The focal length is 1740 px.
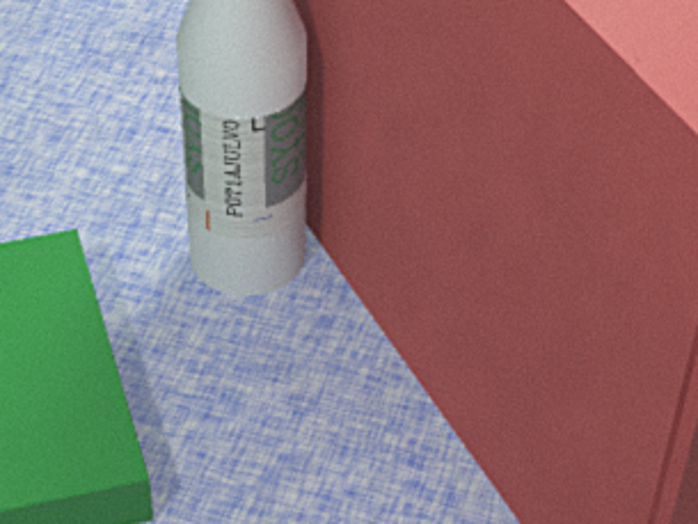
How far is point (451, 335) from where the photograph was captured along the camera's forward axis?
2.569ft

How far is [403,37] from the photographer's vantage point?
732 mm

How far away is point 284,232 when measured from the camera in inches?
33.76

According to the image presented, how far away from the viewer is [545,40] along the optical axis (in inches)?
24.55

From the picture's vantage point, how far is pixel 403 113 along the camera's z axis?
756 millimetres

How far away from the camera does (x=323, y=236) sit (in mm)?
897

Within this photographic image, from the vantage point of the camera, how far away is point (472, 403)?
78.6cm
